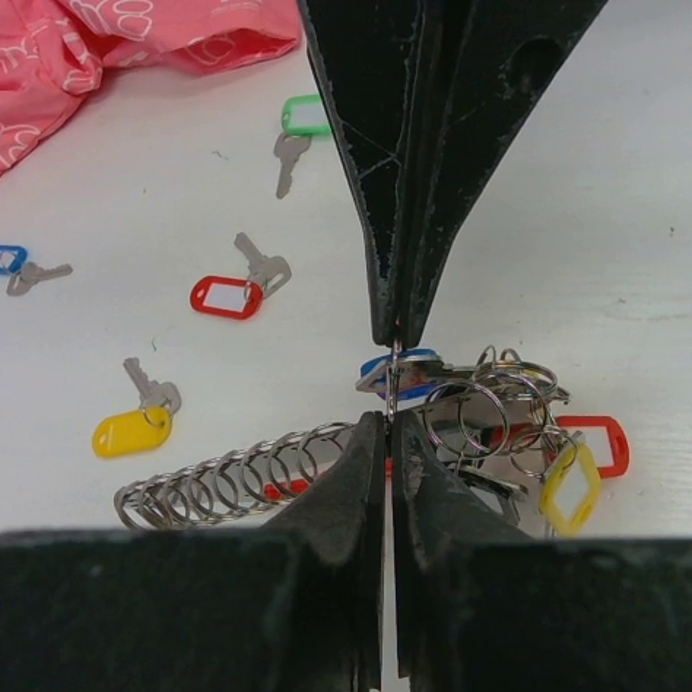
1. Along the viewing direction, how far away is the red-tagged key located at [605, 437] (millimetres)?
211 millimetres
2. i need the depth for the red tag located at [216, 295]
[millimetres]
311 millimetres
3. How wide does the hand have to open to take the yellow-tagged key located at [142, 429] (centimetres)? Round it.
2 centimetres
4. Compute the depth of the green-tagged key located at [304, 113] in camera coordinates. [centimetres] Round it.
34 centimetres
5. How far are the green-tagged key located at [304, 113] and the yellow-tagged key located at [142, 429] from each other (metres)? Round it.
0.20 metres
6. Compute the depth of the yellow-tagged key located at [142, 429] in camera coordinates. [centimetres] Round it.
28 centimetres
